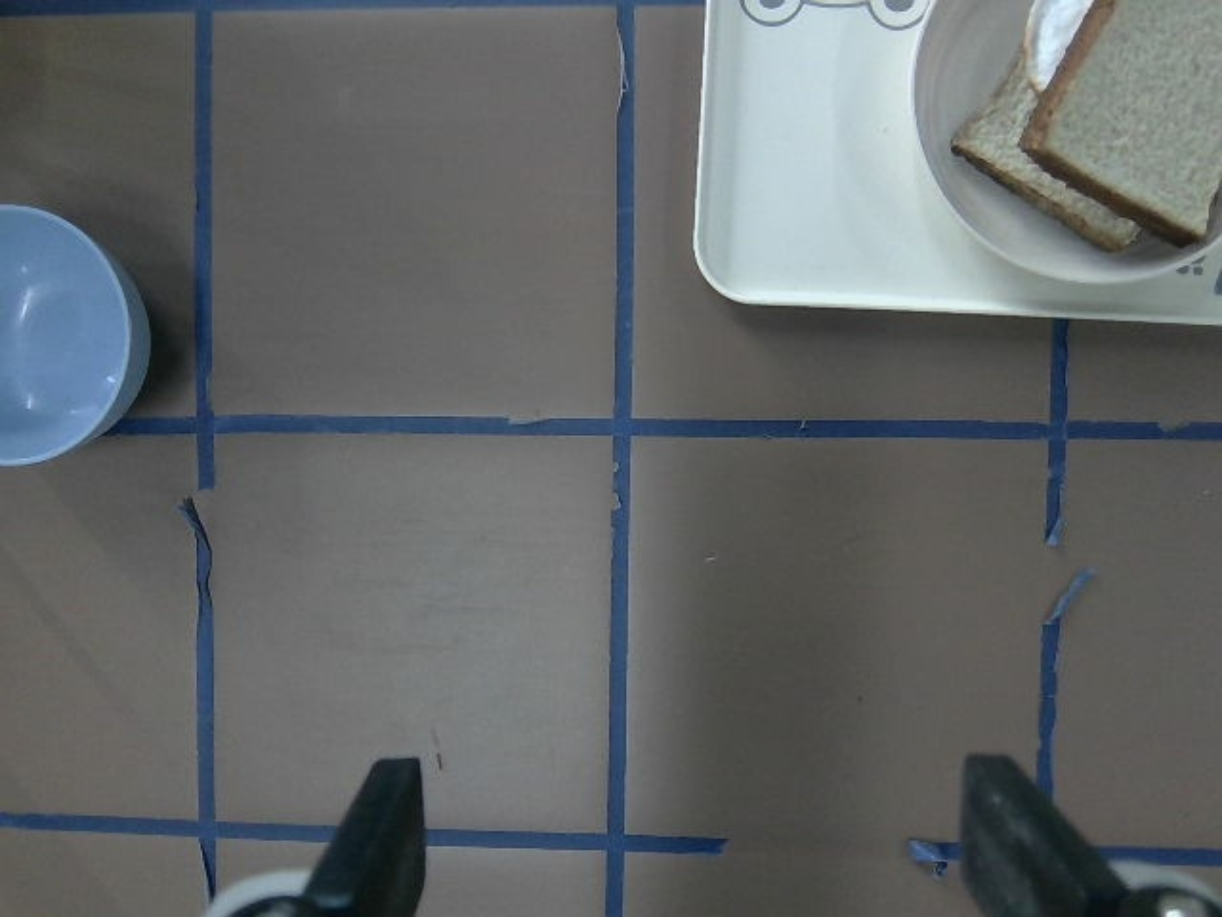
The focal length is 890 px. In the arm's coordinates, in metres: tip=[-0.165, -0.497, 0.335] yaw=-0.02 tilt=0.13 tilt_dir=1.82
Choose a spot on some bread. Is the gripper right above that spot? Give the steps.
Bread: pixel (1137, 113)
Spot straight below the gripper: (665, 568)
Gap right in the picture ~ 0.239 m
Gap up in the picture ~ 0.227 m
Picture right, in the arm's axes = (cos(yaw), sin(yaw)) = (cos(-0.02), sin(-0.02)) = (1.000, -0.020)
Picture up, in the arm's axes = (-sin(yaw), cos(yaw)) = (0.020, 1.000)
Move = gap right * picture right + gap up * picture up = 0.239 * (1.000, -0.020) + 0.227 * (0.020, 1.000) = (0.244, 0.222) m
New position = tip + move = (-0.165, -0.497) + (0.244, 0.222) = (0.079, -0.275) m
Length of the move = sqrt(0.244**2 + 0.222**2) = 0.330 m
Lined up (within 0.02 m)? 0.330 >= 0.02, so no
